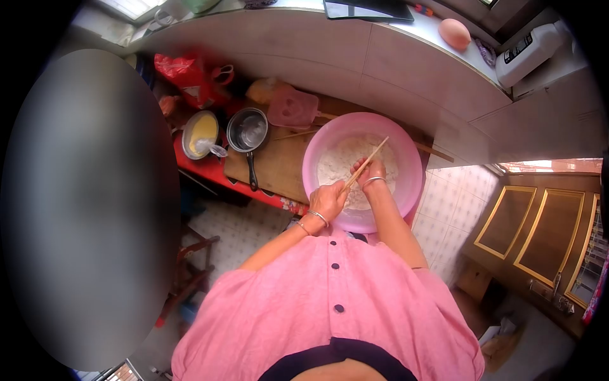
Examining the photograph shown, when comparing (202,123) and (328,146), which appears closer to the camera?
(328,146)

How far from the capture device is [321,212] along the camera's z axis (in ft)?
1.39

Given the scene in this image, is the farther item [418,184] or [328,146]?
[328,146]

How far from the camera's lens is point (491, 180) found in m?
1.27

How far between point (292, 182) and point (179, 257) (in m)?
1.05

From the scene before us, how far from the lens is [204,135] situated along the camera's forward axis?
0.72 meters

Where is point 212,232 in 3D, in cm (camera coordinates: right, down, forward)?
(-92.7, 33.0, 152.2)

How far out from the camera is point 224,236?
150.0 cm

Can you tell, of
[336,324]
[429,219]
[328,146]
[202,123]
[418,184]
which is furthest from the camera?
[429,219]

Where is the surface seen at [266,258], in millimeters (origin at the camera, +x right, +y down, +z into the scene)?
(-103, 125, 364)

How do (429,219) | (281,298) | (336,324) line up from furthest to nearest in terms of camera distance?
(429,219)
(281,298)
(336,324)

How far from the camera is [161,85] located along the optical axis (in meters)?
0.58

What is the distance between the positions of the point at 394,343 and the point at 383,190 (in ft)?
1.10

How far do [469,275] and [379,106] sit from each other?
165.7cm

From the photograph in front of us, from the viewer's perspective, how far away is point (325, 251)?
1.109 feet

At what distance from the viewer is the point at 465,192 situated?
1.29 m

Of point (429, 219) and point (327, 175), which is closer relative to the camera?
point (327, 175)

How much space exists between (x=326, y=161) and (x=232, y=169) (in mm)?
377

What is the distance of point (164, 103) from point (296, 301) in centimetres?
88.3

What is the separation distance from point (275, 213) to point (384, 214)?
3.656 feet

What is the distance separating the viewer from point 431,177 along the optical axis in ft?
4.24

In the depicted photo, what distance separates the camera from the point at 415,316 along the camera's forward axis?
7.24 inches

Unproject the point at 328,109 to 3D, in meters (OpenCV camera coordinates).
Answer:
(0.037, -0.301, 0.645)
